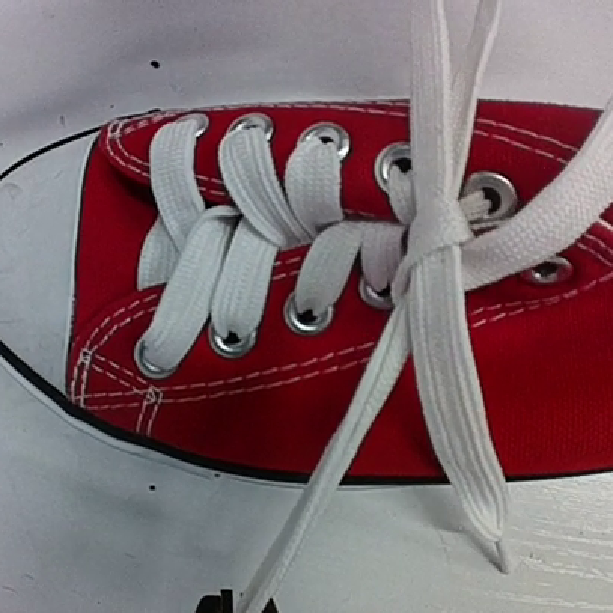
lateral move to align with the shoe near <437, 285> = 2.9cm to the right
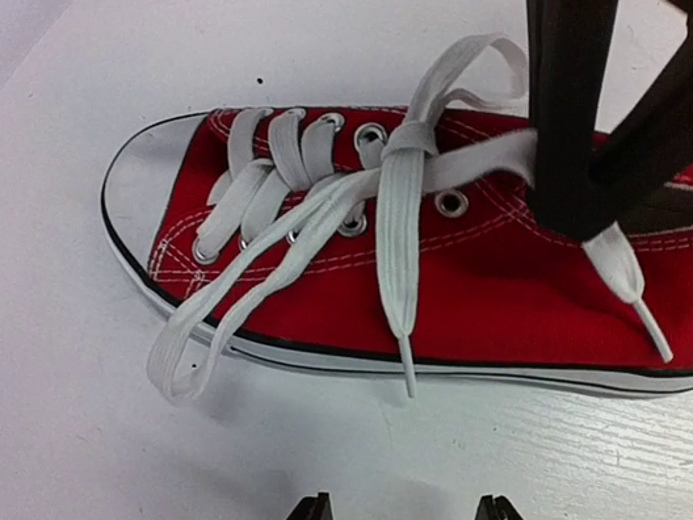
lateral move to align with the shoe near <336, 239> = 2.2cm to the left
